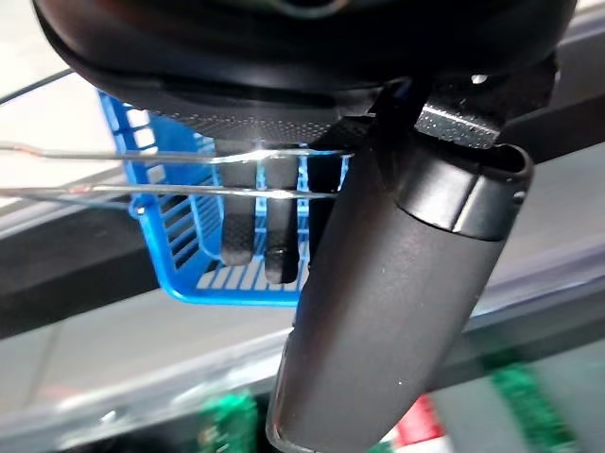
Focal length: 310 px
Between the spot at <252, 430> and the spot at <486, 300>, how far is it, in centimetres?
Estimated: 30.8 centimetres.
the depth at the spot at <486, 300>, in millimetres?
It's roughly 333 millimetres from the lens.
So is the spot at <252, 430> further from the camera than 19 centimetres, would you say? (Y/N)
Y
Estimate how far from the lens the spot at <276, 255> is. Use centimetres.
14.4 centimetres, roughly.
